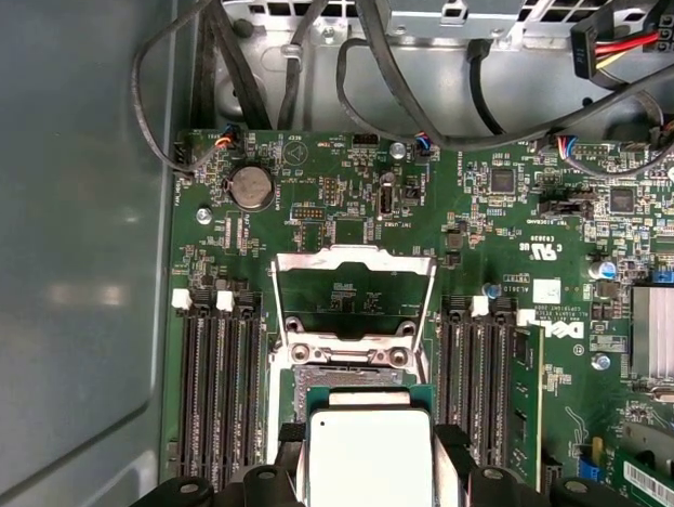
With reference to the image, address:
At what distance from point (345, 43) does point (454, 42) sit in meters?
0.08

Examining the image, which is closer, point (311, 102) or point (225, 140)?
point (225, 140)

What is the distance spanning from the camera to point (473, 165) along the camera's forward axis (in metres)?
0.21

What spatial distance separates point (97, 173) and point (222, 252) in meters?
0.07

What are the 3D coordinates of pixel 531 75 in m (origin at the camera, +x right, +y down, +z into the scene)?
(0.103, -0.095, 0.226)

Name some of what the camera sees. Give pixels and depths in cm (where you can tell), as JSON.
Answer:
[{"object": "round coin battery", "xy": [252, 187], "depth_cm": 20.7}, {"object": "cpu cover", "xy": [354, 258]}, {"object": "green motherboard", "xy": [317, 199], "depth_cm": 21.1}]

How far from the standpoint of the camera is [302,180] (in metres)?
0.21

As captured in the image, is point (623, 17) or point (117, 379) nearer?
point (117, 379)

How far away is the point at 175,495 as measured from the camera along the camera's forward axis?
0.10 meters

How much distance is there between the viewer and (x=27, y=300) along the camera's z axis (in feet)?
0.40

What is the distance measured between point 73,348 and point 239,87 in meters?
0.15

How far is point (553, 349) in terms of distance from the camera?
0.20 m

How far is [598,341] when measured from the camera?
20.3 cm

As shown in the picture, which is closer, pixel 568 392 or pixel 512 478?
pixel 512 478

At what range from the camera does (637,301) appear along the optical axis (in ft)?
0.65

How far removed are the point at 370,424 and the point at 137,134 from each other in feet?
0.49

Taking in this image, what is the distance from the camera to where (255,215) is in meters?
0.21

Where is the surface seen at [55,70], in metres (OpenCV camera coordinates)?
(-0.085, -0.055, 0.129)
